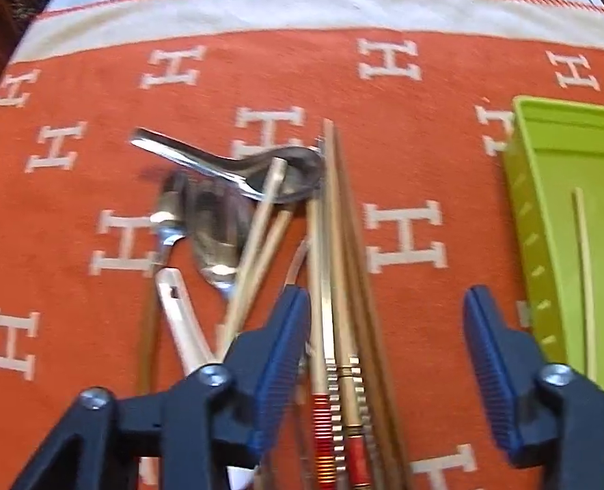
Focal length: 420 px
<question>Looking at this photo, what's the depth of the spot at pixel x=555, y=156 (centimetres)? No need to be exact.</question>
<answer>The depth is 26 cm.</answer>
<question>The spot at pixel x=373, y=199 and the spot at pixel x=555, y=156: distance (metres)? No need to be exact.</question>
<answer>Looks like 0.14 m.</answer>
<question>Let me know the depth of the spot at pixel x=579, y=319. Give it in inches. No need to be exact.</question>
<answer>I'd estimate 9 in.</answer>
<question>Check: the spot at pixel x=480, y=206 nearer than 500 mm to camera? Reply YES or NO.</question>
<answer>YES</answer>
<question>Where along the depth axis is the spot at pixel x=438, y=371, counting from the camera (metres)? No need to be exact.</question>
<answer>I'd say 0.22 m.</answer>
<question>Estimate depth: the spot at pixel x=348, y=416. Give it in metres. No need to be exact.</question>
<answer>Looks like 0.20 m.</answer>
